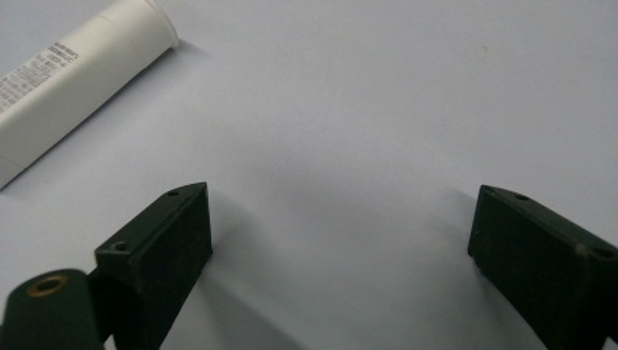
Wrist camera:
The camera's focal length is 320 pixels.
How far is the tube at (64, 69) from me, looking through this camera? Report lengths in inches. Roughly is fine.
The depth is 4 inches.

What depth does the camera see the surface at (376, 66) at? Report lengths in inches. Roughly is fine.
It's about 5 inches away.

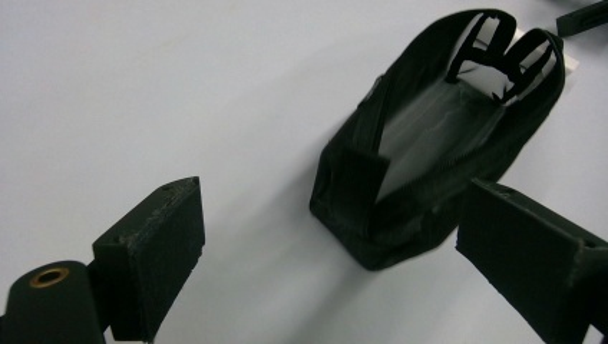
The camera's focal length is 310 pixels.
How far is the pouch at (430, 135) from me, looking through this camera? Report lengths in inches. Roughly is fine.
The depth is 9 inches.

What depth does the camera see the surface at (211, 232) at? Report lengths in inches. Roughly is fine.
It's about 7 inches away.

